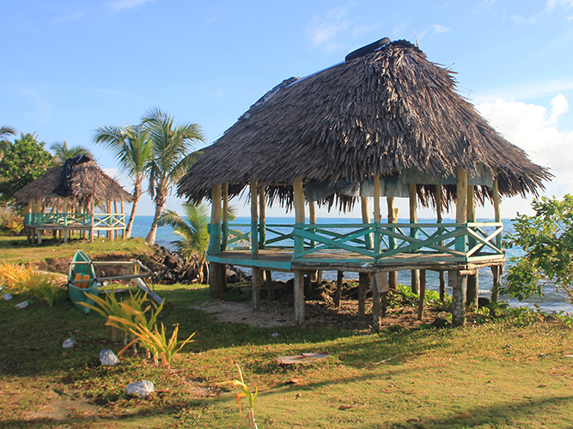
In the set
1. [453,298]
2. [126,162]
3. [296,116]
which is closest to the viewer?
[453,298]

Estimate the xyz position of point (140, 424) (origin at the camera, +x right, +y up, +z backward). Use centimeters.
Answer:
(-132, -190, -418)

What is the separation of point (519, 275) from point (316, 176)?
4.56 metres

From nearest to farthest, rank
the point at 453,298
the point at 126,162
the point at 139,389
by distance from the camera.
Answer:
the point at 139,389 → the point at 453,298 → the point at 126,162

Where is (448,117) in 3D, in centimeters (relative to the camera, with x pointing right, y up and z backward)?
(297, 178, -830)

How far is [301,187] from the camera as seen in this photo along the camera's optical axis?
832cm

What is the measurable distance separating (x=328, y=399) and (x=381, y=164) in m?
3.90

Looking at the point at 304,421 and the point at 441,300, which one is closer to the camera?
the point at 304,421

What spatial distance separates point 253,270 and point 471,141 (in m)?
4.87

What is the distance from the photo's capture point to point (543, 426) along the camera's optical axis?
366 centimetres

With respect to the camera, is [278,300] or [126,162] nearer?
[278,300]

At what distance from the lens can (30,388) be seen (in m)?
5.15

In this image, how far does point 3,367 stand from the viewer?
5790 millimetres

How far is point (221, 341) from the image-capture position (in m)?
7.39

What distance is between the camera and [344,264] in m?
7.80

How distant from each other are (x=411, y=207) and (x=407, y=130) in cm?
305

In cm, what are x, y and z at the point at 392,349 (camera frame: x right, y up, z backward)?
(155, -198, -667)

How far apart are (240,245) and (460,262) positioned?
18368 millimetres

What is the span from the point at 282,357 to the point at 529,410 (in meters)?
3.05

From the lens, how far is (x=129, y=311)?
582 centimetres

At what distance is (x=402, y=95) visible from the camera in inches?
320

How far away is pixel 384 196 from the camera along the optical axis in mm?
8841

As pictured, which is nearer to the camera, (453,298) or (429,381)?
(429,381)
